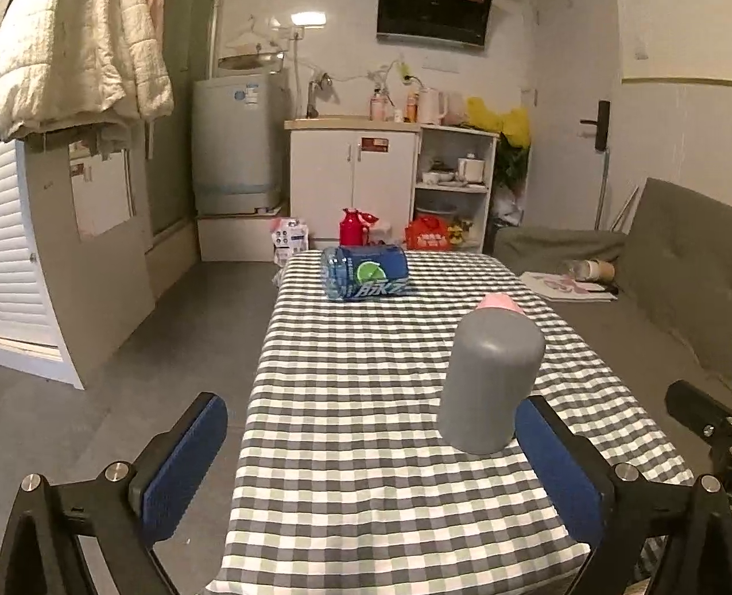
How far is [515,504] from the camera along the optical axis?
0.206 meters

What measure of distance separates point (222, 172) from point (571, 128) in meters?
1.961

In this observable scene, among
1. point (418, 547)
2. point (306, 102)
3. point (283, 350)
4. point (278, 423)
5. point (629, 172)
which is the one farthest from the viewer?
point (306, 102)

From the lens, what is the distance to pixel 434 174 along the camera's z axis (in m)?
2.084

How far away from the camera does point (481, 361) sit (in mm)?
225

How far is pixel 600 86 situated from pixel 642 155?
1.584 feet

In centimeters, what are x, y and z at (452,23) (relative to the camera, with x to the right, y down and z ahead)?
(55.4, -176.3, 172.4)

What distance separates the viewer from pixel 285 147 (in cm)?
194.9

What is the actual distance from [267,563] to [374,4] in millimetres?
2658

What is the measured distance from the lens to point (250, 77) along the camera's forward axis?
5.021 feet

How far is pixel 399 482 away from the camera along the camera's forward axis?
23.1 cm

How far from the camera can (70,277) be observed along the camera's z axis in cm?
84.9

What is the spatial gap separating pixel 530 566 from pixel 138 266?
5.234ft

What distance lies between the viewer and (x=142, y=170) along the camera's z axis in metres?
1.278

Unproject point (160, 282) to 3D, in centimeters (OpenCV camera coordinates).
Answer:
(-102.2, -7.5, 154.7)

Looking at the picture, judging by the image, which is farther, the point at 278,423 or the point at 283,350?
the point at 283,350
